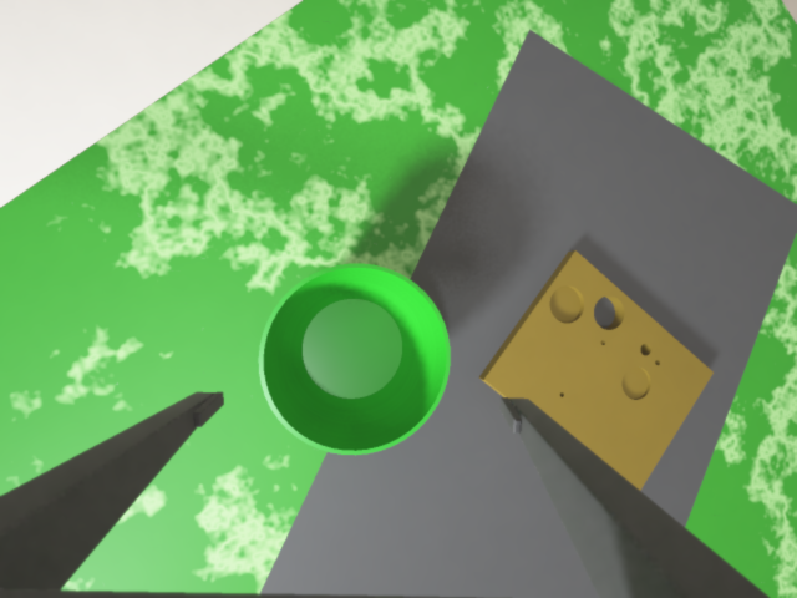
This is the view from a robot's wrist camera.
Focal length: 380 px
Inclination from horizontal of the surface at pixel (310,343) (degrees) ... 1
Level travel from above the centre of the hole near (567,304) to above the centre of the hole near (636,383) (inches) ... 4
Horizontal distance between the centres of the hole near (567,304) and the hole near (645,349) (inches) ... 4
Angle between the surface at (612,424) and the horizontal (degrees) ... 0
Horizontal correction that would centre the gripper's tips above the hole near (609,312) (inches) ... 10
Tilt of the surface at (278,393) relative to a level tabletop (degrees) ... 79
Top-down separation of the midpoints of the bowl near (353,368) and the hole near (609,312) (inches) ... 9
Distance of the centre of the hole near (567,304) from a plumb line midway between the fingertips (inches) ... 8
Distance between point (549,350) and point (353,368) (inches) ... 7
